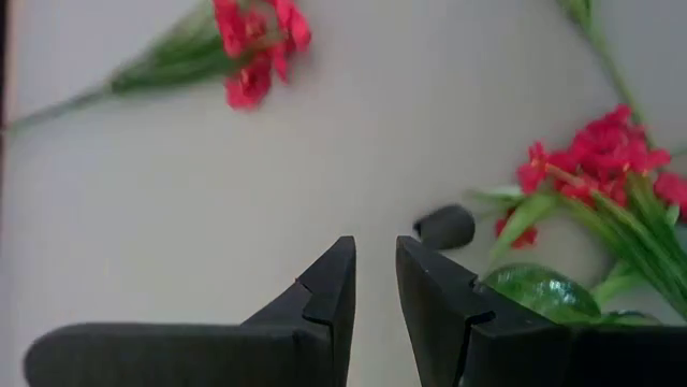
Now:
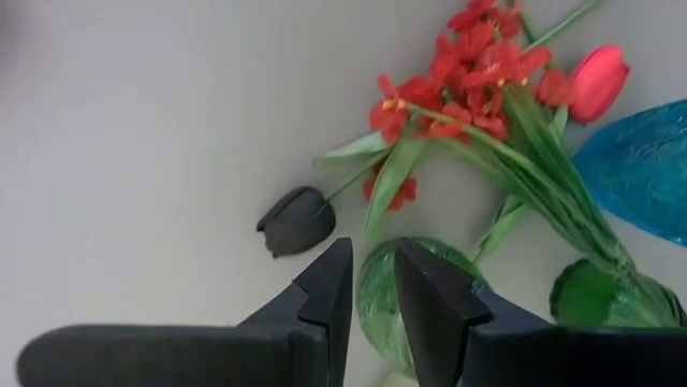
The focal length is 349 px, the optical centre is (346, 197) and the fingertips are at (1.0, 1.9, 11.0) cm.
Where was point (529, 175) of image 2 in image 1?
[644, 246]
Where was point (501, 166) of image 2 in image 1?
[619, 233]
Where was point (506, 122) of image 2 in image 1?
[626, 198]
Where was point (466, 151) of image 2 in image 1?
[588, 214]
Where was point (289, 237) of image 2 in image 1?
[436, 237]
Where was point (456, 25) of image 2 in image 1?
[593, 127]
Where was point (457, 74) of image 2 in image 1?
[590, 157]
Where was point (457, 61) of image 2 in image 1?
[591, 150]
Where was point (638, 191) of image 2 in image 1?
out of view
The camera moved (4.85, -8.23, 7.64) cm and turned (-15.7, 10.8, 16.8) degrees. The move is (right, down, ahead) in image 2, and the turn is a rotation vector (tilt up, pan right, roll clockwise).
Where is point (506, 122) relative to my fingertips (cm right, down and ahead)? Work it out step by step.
Match in image 1: (626, 198)
Lens distortion: small
With the camera's turn undone = (626, 198) rotated by (15.7, -10.8, -16.8) degrees = (521, 38)
Disparity in y = 38 - 122 = -84 px
Pixels from centre = 38 - 197 = -159 px
Depth = (focal length · move down - pixels from centre · move ahead) / disparity = (349 · (-8.23) - (-159) · 7.64) / (-84) = (-2872.27 - (-1214.76)) / (-84) = -1657.51 / (-84) = 19.7 cm
Right of the camera = (x - centre x) · depth / focal length = (506 - 346) · 19.7 / 349 = 9.0 cm
Down from the camera = (y - centre y) · depth / focal length = (122 - 197) · 19.7 / 349 = -4.2 cm
From the fingertips = (right, down, depth) - fingertips = (9.0, -4.2, 19.7) - (1.0, 1.9, 11.0) = (8.0, -6.1, 8.7) cm
If I closed now, would that point be between the fingertips? no
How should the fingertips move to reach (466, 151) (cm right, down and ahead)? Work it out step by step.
Match in image 1: (588, 214)
Lens distortion: small
With the camera's turn undone = (588, 214) rotated by (15.7, -10.8, -16.8) degrees = (492, 63)
Disparity in y = 63 - 151 = -88 px
Pixels from centre = 63 - 197 = -134 px
Depth = (focal length · move down - pixels from centre · move ahead) / disparity = (349 · (-8.23) - (-134) · 7.64) / (-88) = (-2872.27 - (-1023.76)) / (-88) = -1848.51 / (-88) = 21.0 cm
Right of the camera = (x - centre x) · depth / focal length = (466 - 346) · 21.0 / 349 = 7.2 cm
Down from the camera = (y - centre y) · depth / focal length = (151 - 197) · 21.0 / 349 = -2.8 cm
From the fingertips = (right, down, depth) - fingertips = (7.2, -2.8, 21.0) - (1.0, 1.9, 11.0) = (6.2, -4.7, 10.0) cm
If I closed now, would that point be between the fingertips? no
